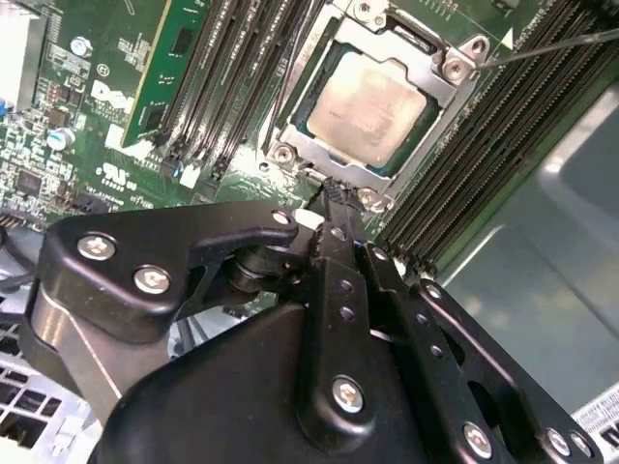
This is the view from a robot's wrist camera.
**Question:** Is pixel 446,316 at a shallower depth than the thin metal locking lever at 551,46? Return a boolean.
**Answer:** True

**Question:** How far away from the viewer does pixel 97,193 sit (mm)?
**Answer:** About 199 mm.

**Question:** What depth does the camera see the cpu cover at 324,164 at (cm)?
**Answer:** The cpu cover at 324,164 sits about 18.3 cm away.

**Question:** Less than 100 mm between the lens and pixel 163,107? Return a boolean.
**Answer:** False

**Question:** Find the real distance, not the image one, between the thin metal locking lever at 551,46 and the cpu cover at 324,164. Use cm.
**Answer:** They're about 10.7 cm apart.

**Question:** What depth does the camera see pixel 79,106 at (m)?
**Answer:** The camera is 0.176 m from pixel 79,106.

